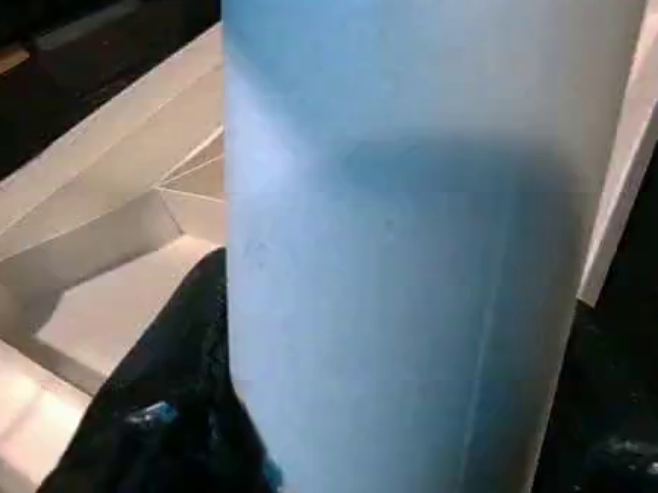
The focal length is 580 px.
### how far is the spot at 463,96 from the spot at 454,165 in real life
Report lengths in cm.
0.7 cm

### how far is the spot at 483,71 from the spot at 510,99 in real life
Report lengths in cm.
0.4 cm

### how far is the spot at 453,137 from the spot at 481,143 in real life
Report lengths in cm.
0.3 cm

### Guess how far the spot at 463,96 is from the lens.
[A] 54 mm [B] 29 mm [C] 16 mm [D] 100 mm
[A]

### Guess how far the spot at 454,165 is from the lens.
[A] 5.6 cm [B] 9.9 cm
[A]

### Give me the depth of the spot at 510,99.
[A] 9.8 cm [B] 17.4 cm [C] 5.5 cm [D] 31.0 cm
[C]

